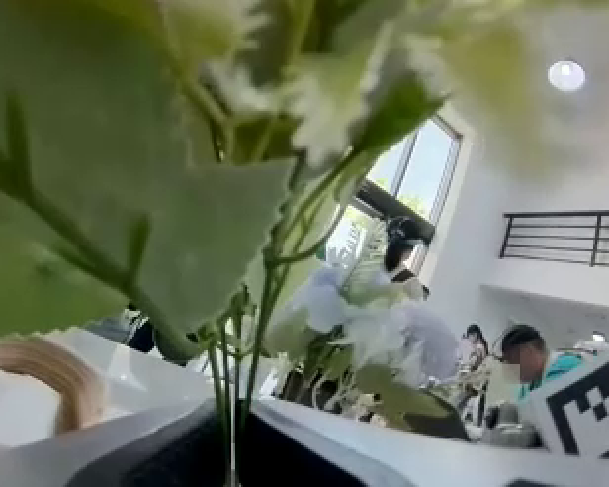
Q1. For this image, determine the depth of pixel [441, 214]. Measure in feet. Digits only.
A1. 15.6

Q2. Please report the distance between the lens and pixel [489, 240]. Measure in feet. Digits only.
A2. 16.1

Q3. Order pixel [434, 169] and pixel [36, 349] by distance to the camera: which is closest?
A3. pixel [36, 349]

